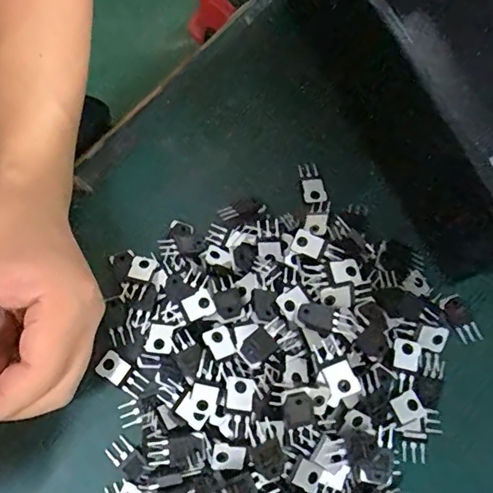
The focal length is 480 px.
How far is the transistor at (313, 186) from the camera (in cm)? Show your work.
Endpoints: (309, 162), (319, 204)
True size ≈ 3.0 cm
Size in the image = √((319 − 309)² + (204 − 162)²) = 43 px
Distance from the camera = focal length × true size ÷ size in the image = 480 × 3.0 ÷ 43 = 33.5 cm
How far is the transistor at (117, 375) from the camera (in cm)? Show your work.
Endpoints: (101, 359), (144, 391)
True size ≈ 3.2 cm
Size in the image = √((144 − 101)² + (391 − 359)²) = 54 px
Distance from the camera = focal length × true size ÷ size in the image = 480 × 3.2 ÷ 54 = 28.4 cm
